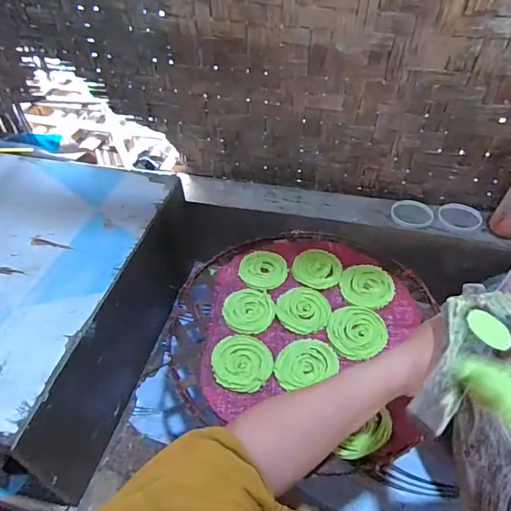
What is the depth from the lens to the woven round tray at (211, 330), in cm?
60.9
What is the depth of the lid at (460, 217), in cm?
92.1
